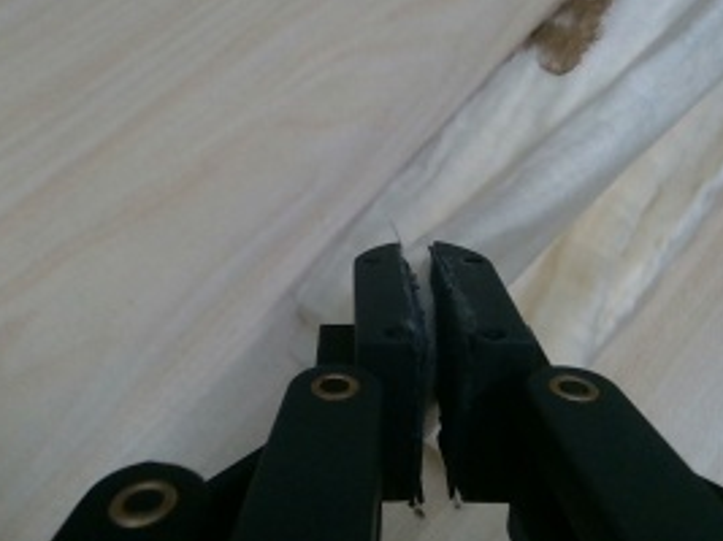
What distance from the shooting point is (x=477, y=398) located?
0.256 feet

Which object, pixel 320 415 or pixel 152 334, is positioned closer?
pixel 320 415

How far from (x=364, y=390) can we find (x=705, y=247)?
0.421 ft

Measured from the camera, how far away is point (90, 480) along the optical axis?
0.14 m

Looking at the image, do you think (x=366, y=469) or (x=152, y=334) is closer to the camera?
(x=366, y=469)

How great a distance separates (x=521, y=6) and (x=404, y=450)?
0.17 m

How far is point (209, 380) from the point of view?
150mm

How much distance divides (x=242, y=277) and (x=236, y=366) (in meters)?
0.03

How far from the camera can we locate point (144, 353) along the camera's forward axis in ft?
0.50

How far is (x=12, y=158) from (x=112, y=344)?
73 millimetres

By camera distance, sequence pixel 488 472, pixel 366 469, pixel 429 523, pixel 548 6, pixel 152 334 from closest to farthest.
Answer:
pixel 366 469 → pixel 488 472 → pixel 429 523 → pixel 152 334 → pixel 548 6

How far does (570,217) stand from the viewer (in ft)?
0.53

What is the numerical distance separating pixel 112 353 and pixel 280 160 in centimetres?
7.1

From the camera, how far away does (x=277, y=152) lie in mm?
176

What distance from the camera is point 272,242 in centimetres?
16.5

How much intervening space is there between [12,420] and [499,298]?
12.8 centimetres

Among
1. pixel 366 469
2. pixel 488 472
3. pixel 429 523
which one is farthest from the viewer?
pixel 429 523

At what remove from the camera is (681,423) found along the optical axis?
5.52 inches

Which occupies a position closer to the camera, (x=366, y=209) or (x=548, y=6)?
(x=366, y=209)

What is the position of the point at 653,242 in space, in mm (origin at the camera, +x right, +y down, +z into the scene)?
(80, -8, 159)

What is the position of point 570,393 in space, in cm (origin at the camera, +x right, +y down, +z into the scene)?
(2.6, 1.5, 7.2)

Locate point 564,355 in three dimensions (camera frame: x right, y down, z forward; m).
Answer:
(0.051, 0.021, 0.148)

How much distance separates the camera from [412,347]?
0.258ft
